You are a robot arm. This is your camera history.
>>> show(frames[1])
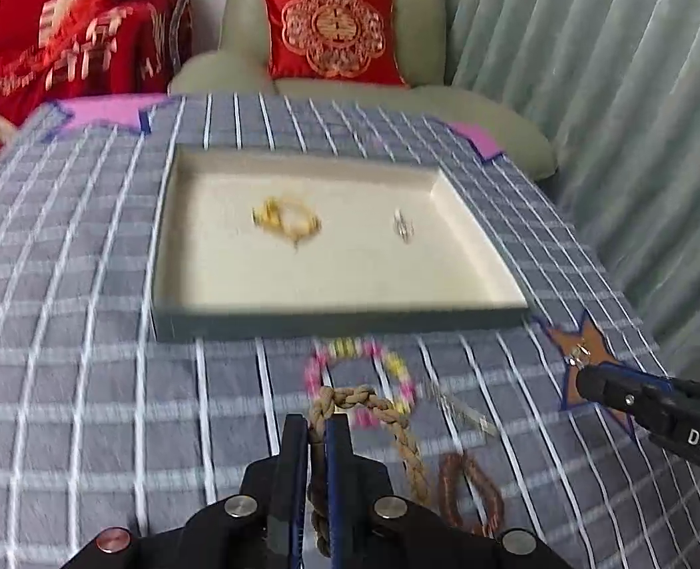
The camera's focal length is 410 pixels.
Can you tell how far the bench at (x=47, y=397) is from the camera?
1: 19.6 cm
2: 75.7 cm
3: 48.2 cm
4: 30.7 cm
1
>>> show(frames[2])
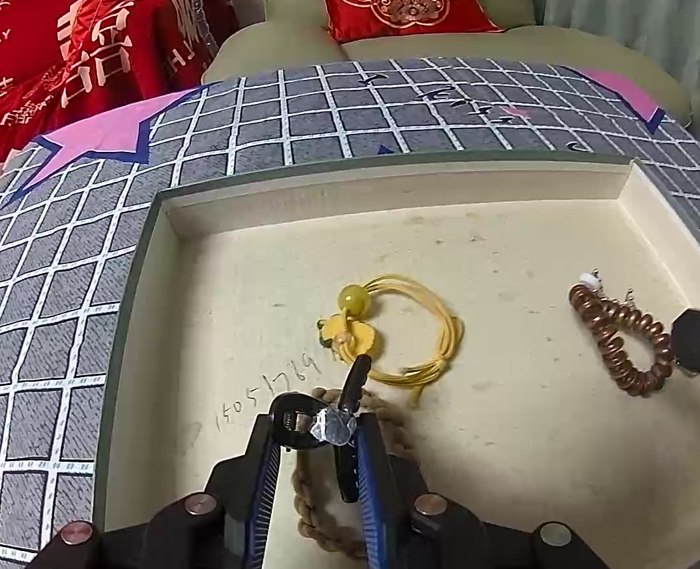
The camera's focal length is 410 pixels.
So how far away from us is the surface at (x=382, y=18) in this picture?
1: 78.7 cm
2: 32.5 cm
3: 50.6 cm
1
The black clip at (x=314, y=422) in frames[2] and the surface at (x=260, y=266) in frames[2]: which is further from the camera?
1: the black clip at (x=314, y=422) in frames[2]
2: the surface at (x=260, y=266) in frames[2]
2
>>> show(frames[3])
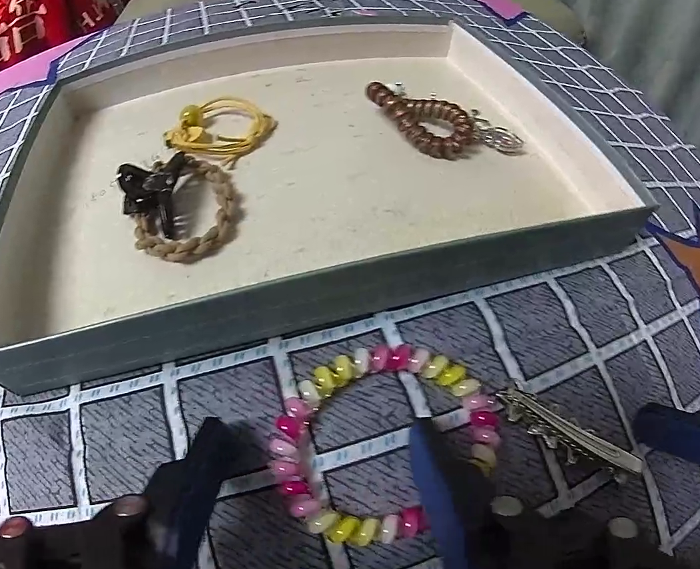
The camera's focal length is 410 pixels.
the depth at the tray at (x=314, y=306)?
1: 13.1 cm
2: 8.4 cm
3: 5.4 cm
1
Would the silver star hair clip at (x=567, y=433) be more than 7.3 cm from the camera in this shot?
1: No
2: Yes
2
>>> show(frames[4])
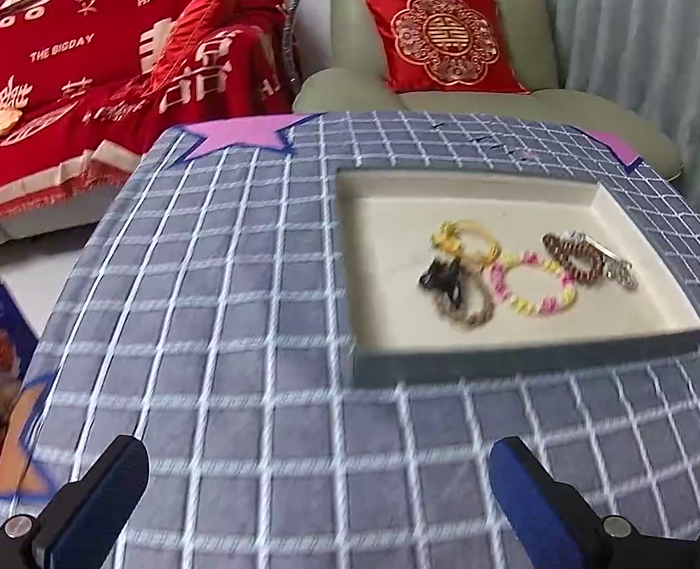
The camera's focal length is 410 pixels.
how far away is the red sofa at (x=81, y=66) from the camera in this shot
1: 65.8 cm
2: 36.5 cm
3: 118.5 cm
3
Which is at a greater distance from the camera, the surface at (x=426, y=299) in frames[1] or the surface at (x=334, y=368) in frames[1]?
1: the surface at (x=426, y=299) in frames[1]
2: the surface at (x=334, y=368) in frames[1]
1
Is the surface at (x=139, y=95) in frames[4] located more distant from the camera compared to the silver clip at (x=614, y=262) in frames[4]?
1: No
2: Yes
2
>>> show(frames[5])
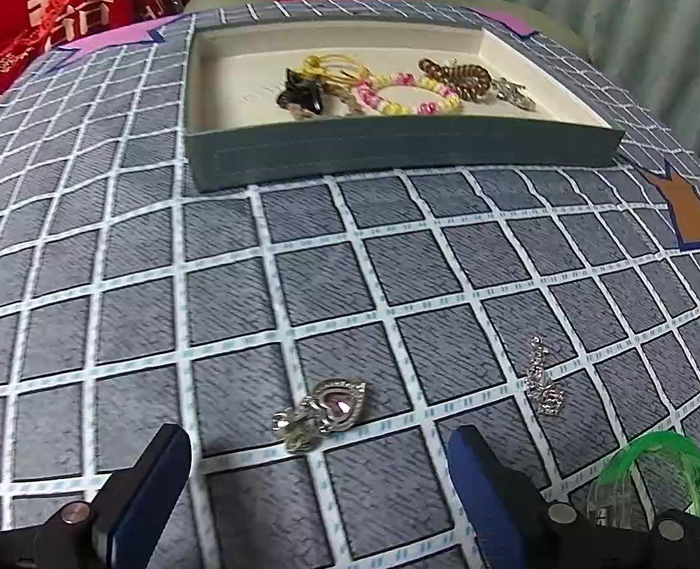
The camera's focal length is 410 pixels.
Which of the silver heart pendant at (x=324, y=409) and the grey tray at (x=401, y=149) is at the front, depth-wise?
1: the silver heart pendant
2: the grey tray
1
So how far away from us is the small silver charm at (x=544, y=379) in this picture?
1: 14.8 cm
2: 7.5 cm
1
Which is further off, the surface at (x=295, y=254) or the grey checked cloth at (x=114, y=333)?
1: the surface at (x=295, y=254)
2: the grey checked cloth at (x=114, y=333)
1
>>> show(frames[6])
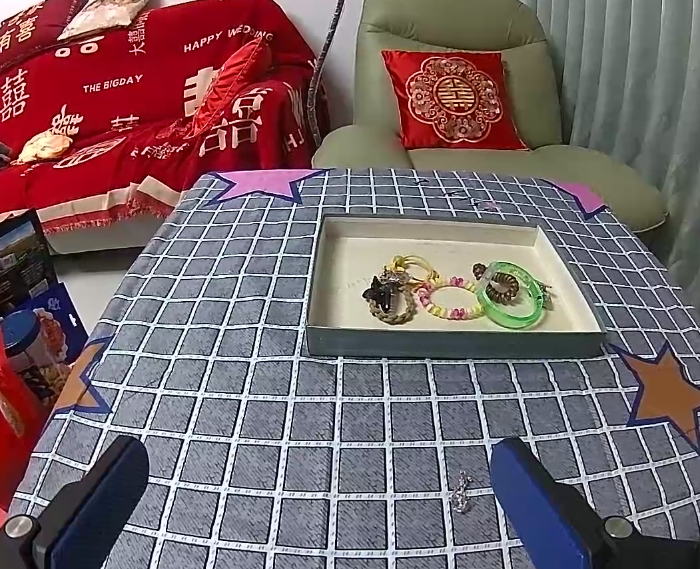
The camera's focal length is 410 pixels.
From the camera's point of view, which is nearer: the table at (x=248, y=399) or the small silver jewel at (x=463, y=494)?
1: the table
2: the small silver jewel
2
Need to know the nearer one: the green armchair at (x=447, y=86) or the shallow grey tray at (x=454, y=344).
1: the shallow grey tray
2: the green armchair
1
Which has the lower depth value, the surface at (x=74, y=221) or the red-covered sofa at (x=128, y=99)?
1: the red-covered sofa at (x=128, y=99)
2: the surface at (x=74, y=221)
2
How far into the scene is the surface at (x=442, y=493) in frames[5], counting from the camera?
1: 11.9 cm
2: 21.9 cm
1
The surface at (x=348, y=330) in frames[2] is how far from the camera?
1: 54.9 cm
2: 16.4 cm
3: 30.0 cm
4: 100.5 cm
2
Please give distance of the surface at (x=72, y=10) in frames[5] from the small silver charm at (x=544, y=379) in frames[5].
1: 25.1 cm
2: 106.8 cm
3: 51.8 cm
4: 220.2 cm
2
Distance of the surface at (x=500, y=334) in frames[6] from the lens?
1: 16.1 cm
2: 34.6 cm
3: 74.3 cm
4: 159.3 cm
2
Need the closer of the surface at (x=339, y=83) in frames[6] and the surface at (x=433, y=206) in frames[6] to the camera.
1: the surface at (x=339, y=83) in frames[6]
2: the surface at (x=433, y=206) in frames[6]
2
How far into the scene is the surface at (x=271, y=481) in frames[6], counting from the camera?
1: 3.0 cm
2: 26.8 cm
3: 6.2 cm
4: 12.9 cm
2
